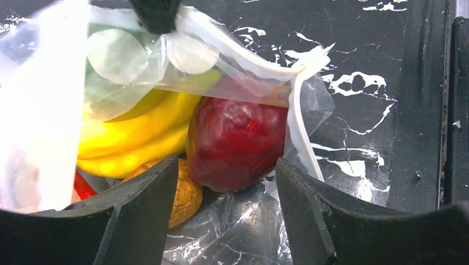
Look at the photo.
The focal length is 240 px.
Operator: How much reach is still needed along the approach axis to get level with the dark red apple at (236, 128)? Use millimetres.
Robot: 11
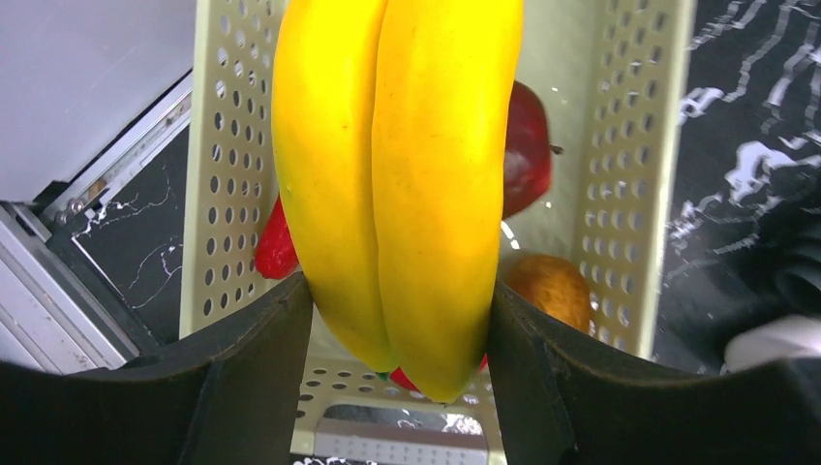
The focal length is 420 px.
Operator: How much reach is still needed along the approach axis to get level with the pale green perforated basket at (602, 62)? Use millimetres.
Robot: 145
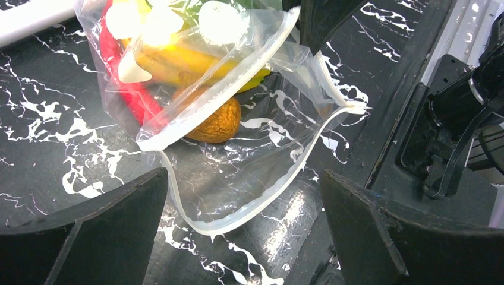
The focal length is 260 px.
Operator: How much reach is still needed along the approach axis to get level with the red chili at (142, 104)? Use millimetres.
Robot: 100
